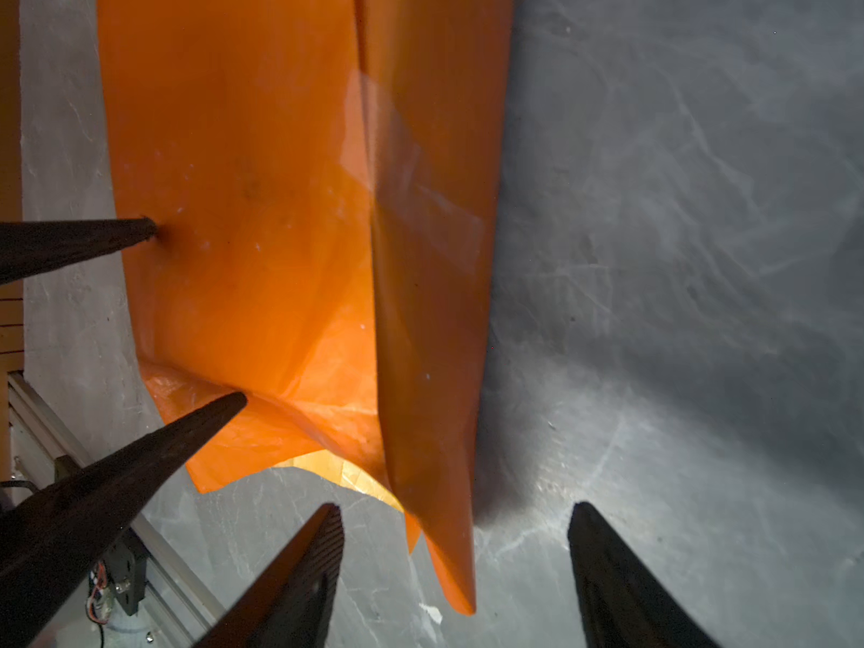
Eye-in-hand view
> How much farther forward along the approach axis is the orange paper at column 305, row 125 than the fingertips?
Depth-wise, along the approach, the orange paper lies in front of the fingers by 4.0 centimetres.
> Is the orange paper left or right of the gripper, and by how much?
The off-center distance of the orange paper from the gripper centerline is 3.6 centimetres to the left.
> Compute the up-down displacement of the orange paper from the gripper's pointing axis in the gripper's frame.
According to the wrist camera, the orange paper sits relative to the claw's center line at 8.6 centimetres up.
